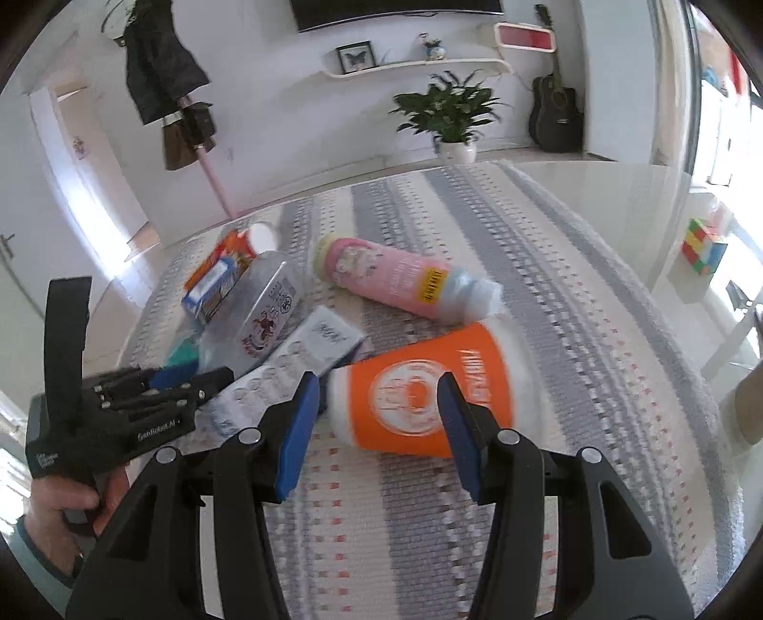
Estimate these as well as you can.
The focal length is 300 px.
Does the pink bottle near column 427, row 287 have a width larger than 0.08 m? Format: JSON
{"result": false}
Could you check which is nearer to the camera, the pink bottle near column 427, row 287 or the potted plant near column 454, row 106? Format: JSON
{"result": "pink bottle"}
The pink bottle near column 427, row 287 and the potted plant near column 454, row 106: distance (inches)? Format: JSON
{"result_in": 48.1}
